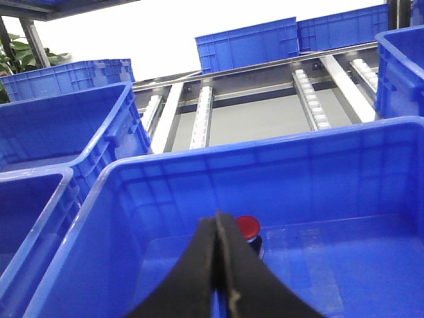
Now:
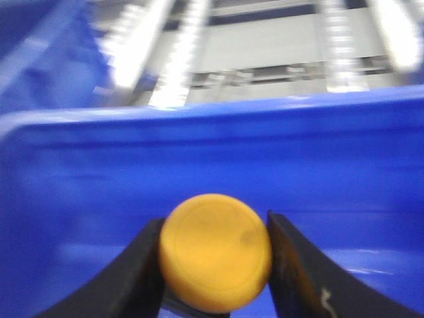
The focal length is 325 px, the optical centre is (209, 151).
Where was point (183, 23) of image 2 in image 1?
[194, 107]
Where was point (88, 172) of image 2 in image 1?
[162, 200]
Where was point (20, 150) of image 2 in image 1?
[122, 184]
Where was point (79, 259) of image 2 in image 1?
[153, 268]
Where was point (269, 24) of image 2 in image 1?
[261, 104]
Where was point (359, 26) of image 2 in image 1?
[330, 101]
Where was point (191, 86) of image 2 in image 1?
hidden
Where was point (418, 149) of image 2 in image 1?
[377, 163]
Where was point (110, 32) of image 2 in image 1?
[138, 116]
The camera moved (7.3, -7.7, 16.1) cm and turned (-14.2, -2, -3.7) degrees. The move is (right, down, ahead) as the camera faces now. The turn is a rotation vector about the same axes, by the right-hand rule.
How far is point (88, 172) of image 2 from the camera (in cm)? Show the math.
In image 1: (162, 200)
Lens distortion: small
Without the rotation = (162, 200) rotated by (14.2, 2, 3.7) degrees = (173, 116)
Shift in x = 173 − 88 = 85 px
Pixels from centre = 173 − 209 = -36 px
Depth = (focal length × move right − pixels from centre × move ahead) ÷ shift = (325 × 7.3 − (-36) × 16.1) ÷ 85 = (2372.5 − (-579.6)) ÷ 85 = 2952.1 ÷ 85 = 34.7 cm
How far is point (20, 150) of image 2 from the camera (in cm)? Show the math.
In image 1: (122, 184)
Lens distortion: small
Without the rotation = (122, 184) rotated by (14.2, 2, 3.7) degrees = (134, 98)
Shift in x = 134 − 20 = 114 px
Pixels from centre = 134 − 209 = -75 px
Depth = (focal length × move right − pixels from centre × move ahead) ÷ shift = (325 × 7.3 − (-75) × 16.1) ÷ 114 = (2372.5 − (-1207.5)) ÷ 114 = 3580 ÷ 114 = 31.4 cm
